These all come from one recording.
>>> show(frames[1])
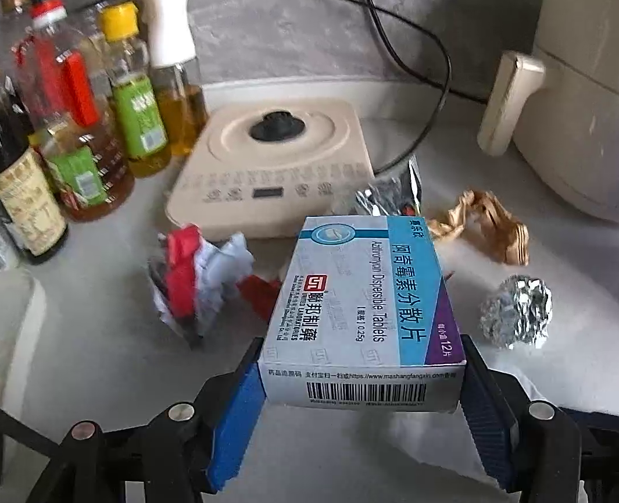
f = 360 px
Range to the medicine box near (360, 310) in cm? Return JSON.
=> {"result_cm": 12}
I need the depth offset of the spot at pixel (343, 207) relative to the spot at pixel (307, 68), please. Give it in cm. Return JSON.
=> {"result_cm": -13}
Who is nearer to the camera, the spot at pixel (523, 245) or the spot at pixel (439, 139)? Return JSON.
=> {"result": "spot at pixel (523, 245)"}
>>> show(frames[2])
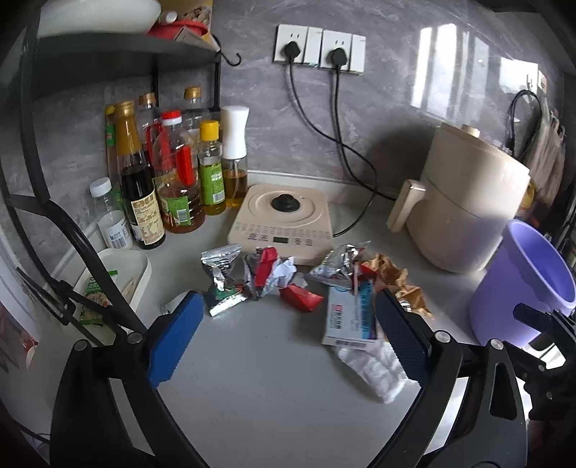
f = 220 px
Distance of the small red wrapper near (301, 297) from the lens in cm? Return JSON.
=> {"result_cm": 27}
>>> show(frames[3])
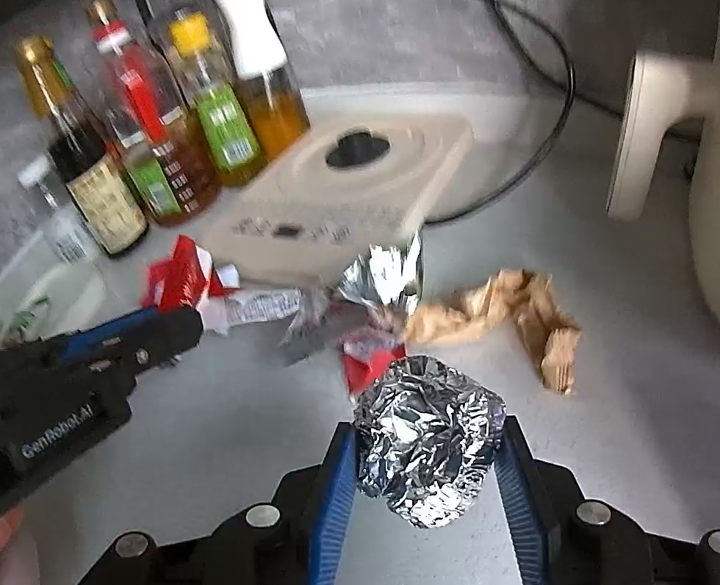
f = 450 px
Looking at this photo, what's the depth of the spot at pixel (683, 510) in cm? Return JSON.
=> {"result_cm": 14}
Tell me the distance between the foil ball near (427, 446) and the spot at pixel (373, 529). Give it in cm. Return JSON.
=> {"result_cm": 10}
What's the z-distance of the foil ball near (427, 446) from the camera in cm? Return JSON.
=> {"result_cm": 12}
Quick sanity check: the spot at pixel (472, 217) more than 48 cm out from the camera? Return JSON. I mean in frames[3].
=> {"result": false}
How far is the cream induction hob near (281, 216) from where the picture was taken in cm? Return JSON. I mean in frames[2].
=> {"result_cm": 40}
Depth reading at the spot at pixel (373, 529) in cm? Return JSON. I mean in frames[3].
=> {"result_cm": 19}
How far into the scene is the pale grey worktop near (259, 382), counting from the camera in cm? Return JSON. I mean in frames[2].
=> {"result_cm": 20}
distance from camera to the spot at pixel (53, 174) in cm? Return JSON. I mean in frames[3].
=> {"result_cm": 39}
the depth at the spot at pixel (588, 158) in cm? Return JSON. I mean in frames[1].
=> {"result_cm": 24}
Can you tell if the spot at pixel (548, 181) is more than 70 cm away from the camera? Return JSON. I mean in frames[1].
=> {"result": false}
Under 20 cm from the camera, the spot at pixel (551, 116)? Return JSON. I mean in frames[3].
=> {"result": false}
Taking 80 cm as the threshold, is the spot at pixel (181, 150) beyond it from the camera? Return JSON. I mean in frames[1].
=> {"result": false}
